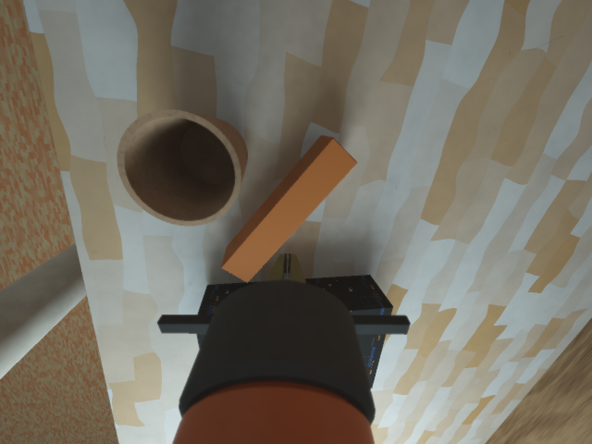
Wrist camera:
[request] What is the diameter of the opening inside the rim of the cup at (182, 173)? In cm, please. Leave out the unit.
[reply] 6
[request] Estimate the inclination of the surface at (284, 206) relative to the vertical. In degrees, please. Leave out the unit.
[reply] 90
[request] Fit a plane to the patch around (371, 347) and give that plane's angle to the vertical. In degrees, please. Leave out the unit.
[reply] 90
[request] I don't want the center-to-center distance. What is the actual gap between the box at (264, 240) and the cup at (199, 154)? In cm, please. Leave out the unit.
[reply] 4
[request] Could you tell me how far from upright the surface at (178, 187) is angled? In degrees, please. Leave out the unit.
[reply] 1
